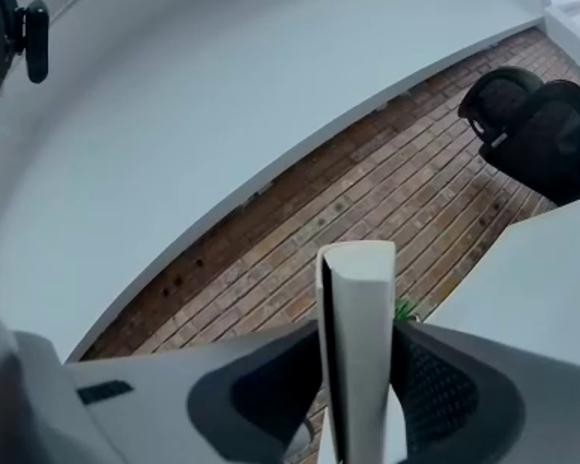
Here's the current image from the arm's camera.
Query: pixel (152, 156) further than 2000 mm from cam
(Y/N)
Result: N
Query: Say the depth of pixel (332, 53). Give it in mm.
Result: ~815 mm
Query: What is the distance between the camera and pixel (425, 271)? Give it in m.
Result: ~0.694 m
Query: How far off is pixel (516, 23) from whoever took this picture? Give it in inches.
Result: ~26.0 in
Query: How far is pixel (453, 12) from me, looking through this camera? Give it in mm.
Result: ~761 mm
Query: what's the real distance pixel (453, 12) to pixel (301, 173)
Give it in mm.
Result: ~1397 mm
